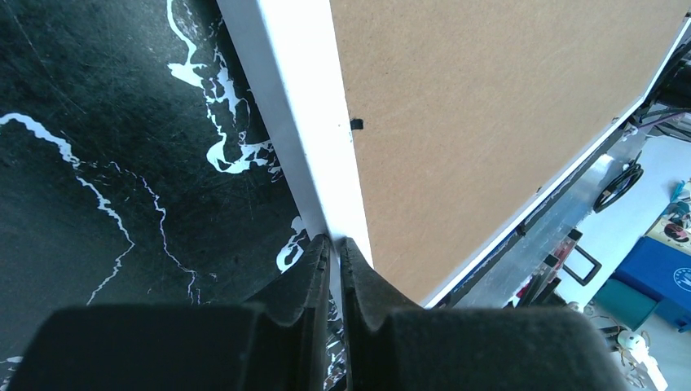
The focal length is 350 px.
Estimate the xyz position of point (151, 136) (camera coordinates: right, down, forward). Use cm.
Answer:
(-5.3, -1.8, 9.9)

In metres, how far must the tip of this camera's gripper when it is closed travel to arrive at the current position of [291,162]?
0.042

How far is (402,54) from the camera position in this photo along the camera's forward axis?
11.5cm

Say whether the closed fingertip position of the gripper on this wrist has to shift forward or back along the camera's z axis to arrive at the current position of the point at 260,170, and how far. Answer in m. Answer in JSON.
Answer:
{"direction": "back", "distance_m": 0.018}

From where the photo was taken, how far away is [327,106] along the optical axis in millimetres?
105

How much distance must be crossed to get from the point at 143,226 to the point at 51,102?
0.045 metres

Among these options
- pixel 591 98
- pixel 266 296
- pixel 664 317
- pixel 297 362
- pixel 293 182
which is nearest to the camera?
pixel 297 362

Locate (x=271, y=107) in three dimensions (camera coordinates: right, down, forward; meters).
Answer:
(-0.020, -0.027, 0.106)

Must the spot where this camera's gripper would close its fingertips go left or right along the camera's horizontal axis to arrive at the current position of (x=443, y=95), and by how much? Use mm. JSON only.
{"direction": "right", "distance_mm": 45}

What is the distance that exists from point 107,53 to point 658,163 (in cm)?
302.8

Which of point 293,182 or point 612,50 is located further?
point 612,50

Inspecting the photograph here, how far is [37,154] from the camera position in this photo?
0.083 metres

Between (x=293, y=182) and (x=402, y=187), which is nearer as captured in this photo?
(x=293, y=182)

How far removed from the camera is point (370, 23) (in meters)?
0.100

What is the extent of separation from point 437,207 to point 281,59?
13.7 centimetres

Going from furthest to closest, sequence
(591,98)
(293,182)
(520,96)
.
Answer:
(591,98)
(520,96)
(293,182)

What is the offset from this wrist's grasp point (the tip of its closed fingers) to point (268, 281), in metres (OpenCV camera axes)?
(-0.032, 0.022, 0.022)

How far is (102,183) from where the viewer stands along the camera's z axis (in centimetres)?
9.7

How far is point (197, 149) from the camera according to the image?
4.32 inches

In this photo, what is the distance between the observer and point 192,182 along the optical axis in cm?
11.5

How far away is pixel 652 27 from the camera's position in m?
0.281

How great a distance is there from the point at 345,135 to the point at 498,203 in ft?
0.652

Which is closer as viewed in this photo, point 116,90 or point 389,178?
point 116,90

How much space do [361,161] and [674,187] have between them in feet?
9.558

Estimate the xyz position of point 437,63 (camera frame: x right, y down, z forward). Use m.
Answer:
(0.036, -0.050, 0.128)

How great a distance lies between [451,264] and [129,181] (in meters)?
0.239

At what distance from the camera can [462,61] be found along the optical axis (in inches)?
5.42
